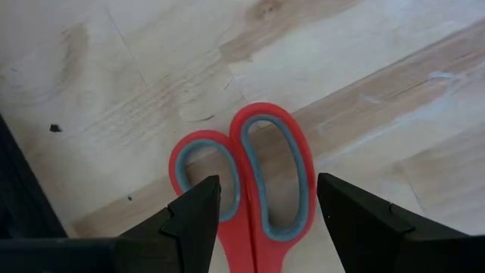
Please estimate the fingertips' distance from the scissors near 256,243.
37 millimetres
